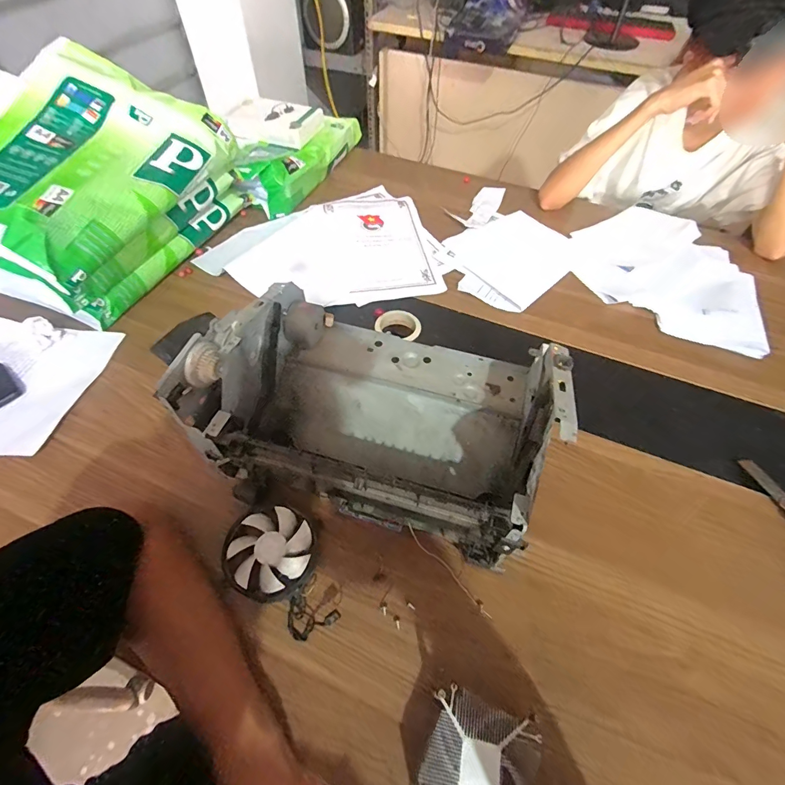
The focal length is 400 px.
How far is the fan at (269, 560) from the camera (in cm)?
42.0
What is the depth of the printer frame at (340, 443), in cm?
41.2
